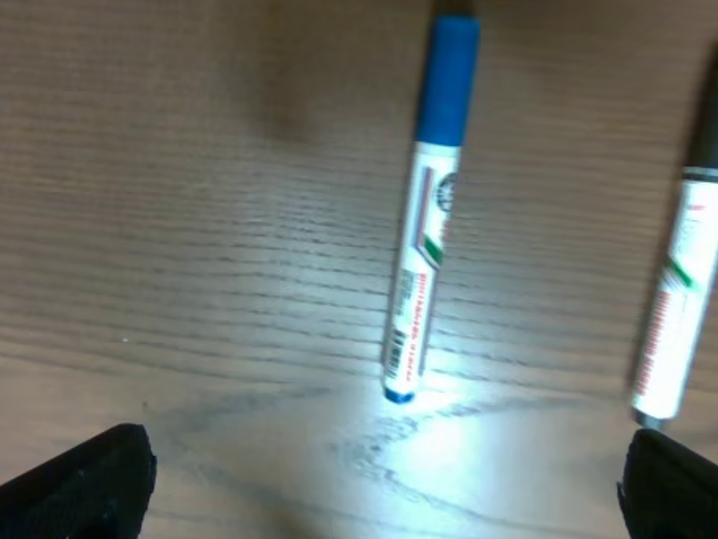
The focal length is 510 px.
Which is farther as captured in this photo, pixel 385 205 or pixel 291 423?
pixel 291 423

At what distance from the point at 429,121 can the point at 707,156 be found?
0.095 meters

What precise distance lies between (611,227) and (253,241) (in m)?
0.135

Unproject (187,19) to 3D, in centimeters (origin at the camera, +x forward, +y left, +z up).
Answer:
(17.1, 5.6, 8.3)

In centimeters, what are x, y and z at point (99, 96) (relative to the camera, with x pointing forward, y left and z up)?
(18.1, 9.0, 6.0)

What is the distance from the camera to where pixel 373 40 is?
0.170 meters

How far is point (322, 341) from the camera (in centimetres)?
20.8

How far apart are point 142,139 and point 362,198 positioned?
0.266 feet

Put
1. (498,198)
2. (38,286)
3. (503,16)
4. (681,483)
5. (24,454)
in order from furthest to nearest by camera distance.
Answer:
(24,454)
(38,286)
(498,198)
(503,16)
(681,483)

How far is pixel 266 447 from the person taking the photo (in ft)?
0.748

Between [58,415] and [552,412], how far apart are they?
8.46 inches

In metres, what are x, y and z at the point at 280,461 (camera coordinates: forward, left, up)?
(0.230, 0.035, -0.086)

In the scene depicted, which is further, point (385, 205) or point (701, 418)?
point (701, 418)

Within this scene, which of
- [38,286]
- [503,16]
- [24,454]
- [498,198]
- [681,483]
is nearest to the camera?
[681,483]

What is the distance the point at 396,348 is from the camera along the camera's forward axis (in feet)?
0.630

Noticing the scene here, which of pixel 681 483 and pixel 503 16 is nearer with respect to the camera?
pixel 681 483

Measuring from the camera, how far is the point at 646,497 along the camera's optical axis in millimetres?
84

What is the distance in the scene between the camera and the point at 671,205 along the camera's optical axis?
182mm

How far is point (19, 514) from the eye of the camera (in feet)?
0.214

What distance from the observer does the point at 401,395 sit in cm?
19.8

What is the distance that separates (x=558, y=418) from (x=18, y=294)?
22.9cm

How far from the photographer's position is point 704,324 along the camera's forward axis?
198 millimetres

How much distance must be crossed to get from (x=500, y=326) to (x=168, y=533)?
187mm
